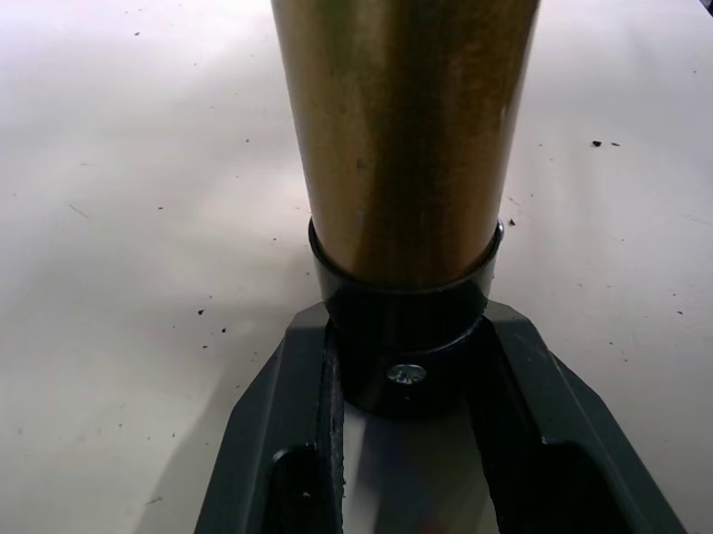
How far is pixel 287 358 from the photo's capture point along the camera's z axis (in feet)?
0.229

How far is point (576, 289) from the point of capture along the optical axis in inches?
4.48

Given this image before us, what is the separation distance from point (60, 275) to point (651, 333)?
0.497ft

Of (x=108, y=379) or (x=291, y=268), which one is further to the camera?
(x=291, y=268)

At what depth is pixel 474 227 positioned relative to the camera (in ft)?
0.195

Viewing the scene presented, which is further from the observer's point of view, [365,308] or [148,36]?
[148,36]

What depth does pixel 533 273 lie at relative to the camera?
11.8 centimetres

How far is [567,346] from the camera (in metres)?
0.102

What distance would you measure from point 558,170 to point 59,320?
15.4 cm

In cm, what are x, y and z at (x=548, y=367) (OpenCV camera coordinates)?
(2.9, 1.6, 6.6)

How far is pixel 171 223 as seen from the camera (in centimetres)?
13.1

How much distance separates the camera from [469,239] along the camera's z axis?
0.198 feet

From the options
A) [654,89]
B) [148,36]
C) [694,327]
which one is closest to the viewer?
[694,327]

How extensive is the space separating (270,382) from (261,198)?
3.21 inches

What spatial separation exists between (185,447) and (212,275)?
45mm

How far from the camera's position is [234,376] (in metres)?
0.097

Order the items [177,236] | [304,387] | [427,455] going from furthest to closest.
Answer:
[177,236], [427,455], [304,387]

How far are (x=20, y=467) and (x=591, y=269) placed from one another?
0.138 meters

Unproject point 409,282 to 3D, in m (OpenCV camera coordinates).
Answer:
(0.007, 0.002, 0.062)

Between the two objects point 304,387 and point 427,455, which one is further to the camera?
point 427,455

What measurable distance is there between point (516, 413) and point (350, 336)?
2.8cm

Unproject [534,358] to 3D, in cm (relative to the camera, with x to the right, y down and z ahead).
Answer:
(2.7, 1.5, 6.8)

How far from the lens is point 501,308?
0.080 metres
